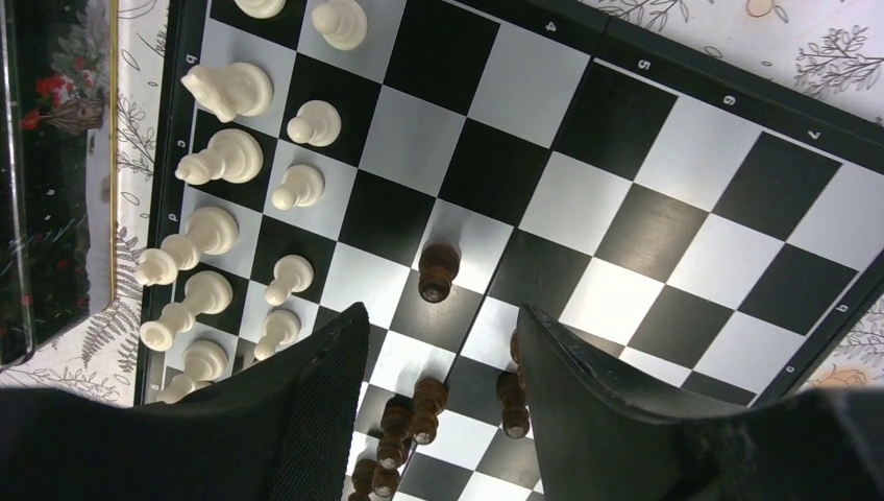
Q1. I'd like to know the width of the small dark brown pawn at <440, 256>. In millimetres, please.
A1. 14 millimetres

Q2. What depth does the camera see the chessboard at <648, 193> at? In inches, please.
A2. 6.4 inches

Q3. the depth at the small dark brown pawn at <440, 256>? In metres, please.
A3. 0.174 metres

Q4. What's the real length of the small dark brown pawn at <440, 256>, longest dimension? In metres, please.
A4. 0.023 metres

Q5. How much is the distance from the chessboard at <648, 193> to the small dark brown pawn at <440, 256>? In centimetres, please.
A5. 8.0 centimetres

